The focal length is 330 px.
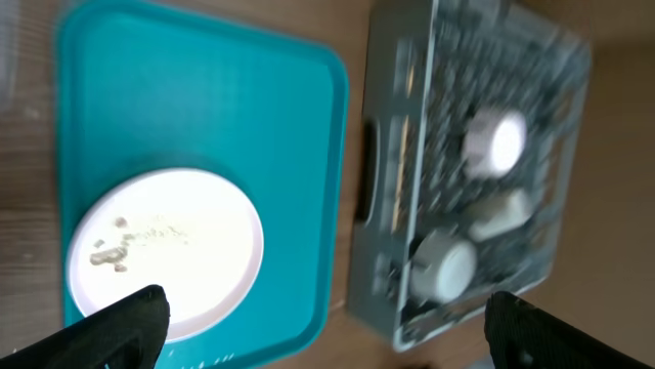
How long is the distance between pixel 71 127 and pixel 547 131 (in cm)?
81.9

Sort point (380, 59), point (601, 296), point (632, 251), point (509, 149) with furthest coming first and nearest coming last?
point (601, 296) → point (632, 251) → point (509, 149) → point (380, 59)

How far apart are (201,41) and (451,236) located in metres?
0.47

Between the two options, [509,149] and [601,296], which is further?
[601,296]

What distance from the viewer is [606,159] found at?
2.506 feet

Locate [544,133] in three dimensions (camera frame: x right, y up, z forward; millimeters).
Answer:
(467, 114, 715)

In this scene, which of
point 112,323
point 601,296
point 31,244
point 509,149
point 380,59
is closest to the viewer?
point 112,323

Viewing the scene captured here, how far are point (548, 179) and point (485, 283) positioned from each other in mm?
264

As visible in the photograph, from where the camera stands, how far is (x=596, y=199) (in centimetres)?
78.2

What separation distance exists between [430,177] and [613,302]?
0.60m

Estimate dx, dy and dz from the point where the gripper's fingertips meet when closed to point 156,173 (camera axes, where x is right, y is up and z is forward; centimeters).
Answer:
(-16.9, 4.6, 22.9)

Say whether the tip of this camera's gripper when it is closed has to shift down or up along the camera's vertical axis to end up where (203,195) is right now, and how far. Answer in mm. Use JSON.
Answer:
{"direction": "up", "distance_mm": 24}

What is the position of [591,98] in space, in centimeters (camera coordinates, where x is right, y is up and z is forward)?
(62.5, 20.9, 78.7)

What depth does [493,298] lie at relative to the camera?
0.09 meters

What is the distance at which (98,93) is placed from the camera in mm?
296

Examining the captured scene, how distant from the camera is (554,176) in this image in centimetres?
70.7

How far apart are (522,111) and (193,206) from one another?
664 millimetres

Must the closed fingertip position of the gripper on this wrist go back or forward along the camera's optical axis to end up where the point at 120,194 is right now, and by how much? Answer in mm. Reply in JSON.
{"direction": "forward", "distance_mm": 217}

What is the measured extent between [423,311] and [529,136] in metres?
0.47

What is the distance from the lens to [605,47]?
2.466 feet

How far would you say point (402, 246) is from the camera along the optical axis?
44.1cm

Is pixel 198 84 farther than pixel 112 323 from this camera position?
Yes

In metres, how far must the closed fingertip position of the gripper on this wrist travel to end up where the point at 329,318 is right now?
0.45

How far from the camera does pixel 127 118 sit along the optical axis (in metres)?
0.31

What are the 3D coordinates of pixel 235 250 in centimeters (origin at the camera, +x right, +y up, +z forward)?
(-11.1, -7.6, 39.1)

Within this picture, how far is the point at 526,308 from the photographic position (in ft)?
0.26

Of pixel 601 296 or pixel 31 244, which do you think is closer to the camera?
pixel 31 244
